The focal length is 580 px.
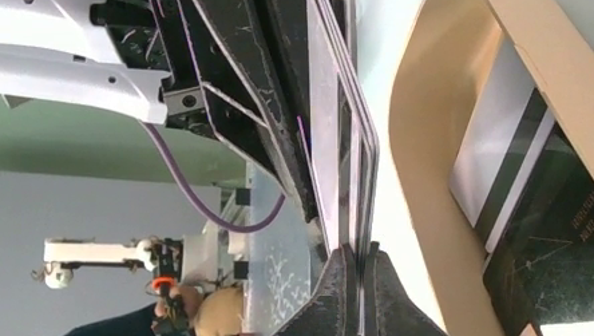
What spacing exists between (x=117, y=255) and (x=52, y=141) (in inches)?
46.27

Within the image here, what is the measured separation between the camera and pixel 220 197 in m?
2.341

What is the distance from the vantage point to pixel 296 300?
2.048 ft

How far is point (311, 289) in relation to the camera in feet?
1.853

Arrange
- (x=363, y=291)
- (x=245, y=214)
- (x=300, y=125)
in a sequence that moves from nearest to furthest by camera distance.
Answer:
(x=363, y=291)
(x=300, y=125)
(x=245, y=214)

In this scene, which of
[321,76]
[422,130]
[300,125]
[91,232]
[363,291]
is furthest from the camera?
[91,232]

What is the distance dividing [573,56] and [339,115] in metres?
0.103

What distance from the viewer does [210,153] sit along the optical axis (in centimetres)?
221.6

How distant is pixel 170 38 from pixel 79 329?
121.4cm

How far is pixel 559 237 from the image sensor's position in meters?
0.191

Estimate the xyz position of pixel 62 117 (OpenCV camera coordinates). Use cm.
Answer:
(-80.1, -17.3, 211.1)

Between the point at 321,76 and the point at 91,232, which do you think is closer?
the point at 321,76

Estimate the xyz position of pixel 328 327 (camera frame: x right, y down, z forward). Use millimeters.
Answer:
(5, 25, 90)

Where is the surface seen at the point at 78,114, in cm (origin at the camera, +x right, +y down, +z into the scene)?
(-74.6, -18.2, 210.7)

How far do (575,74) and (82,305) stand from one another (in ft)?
6.843

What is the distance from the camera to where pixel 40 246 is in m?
2.108

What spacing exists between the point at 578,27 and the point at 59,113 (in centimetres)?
209.4

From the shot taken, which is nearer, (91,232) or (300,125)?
(300,125)

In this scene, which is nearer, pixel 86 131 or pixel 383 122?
pixel 383 122

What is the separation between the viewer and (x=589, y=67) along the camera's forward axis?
192 mm

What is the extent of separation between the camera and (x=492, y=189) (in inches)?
9.31

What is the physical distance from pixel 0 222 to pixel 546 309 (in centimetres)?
223.0

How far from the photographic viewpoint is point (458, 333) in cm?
21.9
